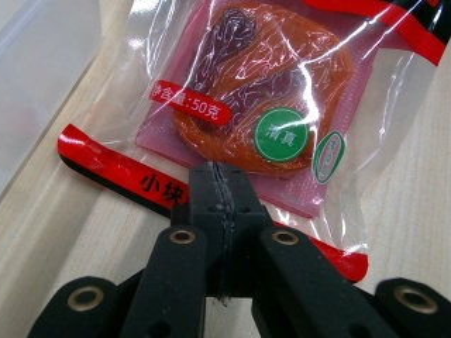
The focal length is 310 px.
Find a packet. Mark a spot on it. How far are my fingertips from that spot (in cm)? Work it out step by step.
Where the fingertips would meet: pixel (213, 189), depth ~ 11.4 cm
Packet: pixel (274, 86), depth ~ 11.2 cm
Forward = object depth - fingertip depth = 11.2 - 11.4 = -0.2 cm
Right of the fingertips ~ 2.2 cm
Down from the fingertips ~ -3.8 cm
Distance = sqrt(forward**2 + right**2 + down**2) = sqrt((-0.2)**2 + 2.2**2 + (-3.8)**2) = 4.4 cm
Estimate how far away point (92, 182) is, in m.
0.12
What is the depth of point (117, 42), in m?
0.14
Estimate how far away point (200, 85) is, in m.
0.12
